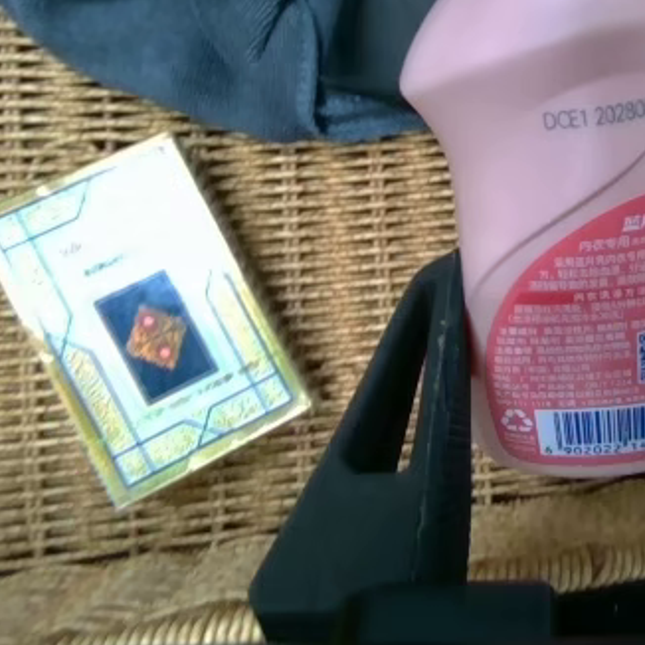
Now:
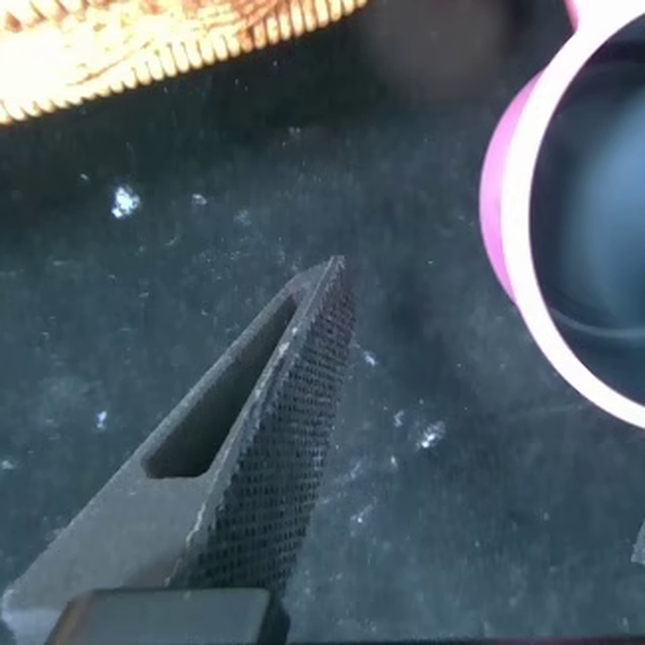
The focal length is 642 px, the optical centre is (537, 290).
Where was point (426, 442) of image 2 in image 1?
out of view
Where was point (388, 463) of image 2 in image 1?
out of view
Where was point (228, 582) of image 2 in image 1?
on the gripper
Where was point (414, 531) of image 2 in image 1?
out of view
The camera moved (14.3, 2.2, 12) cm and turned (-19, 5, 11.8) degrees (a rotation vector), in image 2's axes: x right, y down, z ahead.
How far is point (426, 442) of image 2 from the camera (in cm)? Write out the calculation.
Match in image 1: out of view, so can't triangulate
Depth ~ 17.0 cm
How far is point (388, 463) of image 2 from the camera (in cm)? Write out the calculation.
Match in image 1: out of view, so can't triangulate
Depth ~ 16.8 cm
